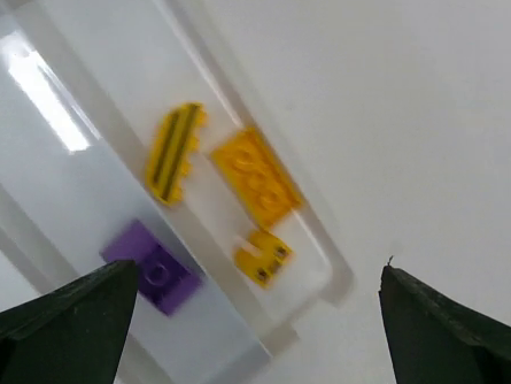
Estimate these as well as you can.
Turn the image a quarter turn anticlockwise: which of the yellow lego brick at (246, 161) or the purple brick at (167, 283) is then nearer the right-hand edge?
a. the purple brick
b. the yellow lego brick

a

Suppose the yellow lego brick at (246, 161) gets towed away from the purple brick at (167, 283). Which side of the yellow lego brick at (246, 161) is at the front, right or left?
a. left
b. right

b

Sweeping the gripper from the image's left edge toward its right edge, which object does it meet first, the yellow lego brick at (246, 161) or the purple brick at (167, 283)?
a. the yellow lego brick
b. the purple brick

b

